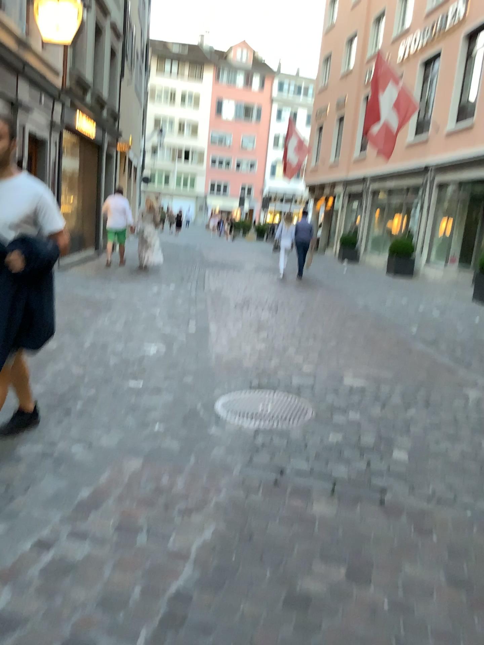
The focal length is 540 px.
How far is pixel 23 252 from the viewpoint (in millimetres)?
2549

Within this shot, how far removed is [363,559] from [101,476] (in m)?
1.30

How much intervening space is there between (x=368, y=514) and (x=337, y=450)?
0.51 m

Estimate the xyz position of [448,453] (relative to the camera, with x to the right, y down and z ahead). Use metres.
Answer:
(1.16, 0.77, 3.00)

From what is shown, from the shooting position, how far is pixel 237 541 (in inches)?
87.3

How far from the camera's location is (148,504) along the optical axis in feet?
7.93

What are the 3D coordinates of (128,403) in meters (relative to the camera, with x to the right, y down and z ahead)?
(-0.74, 0.58, 3.54)

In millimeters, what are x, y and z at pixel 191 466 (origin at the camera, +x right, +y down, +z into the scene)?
(-261, 794, 2820)

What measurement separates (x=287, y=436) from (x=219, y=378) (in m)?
1.11

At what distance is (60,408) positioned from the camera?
329 cm

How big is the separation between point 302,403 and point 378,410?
504 mm

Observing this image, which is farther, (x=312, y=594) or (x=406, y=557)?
(x=406, y=557)

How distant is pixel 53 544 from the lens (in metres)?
2.11

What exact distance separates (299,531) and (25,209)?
6.42 feet

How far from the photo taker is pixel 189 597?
6.26 ft

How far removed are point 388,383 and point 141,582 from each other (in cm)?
275

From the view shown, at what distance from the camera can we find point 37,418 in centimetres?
312

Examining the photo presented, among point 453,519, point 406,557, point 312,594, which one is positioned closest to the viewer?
point 312,594

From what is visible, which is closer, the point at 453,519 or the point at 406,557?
the point at 406,557

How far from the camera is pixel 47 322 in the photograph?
2.69 meters

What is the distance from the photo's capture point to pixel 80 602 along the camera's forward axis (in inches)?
71.9

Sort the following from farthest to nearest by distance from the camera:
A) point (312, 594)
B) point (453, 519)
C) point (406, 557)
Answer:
1. point (453, 519)
2. point (406, 557)
3. point (312, 594)
